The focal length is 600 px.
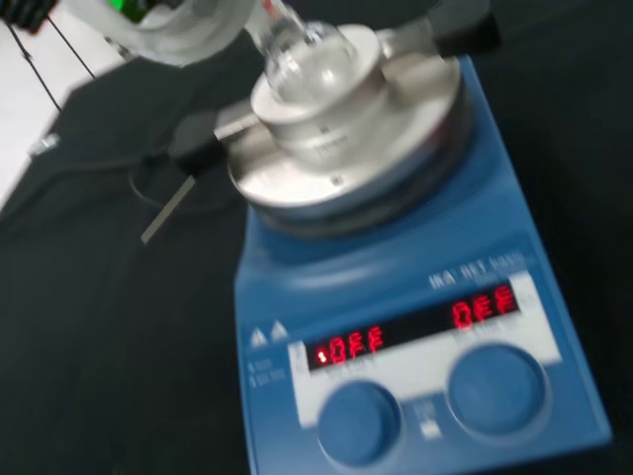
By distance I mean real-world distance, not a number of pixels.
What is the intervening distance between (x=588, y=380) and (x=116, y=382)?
12.27 inches

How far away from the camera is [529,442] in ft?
0.795

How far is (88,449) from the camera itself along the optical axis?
0.396 m

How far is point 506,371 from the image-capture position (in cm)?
24.6

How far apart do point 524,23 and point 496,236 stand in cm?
26.5

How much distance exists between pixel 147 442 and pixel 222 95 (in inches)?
15.34

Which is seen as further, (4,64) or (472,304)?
(4,64)

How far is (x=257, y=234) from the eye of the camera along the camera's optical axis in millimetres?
363

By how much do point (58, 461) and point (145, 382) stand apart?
7.4 cm

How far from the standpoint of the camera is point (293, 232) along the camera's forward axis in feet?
1.103

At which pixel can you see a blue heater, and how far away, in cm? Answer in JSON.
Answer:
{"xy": [414, 308], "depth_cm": 28.4}

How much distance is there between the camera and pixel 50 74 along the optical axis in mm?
2817

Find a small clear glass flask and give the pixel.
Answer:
[302, 48]

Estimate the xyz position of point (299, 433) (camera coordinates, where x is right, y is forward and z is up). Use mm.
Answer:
(-9, 282, -91)

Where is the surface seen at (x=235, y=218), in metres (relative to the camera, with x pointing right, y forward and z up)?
(-0.068, 0.489, 0.016)

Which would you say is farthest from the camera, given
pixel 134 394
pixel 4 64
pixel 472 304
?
pixel 4 64

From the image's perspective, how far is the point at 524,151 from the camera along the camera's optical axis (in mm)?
386

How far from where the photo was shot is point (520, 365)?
0.804ft

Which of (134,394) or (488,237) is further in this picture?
(134,394)
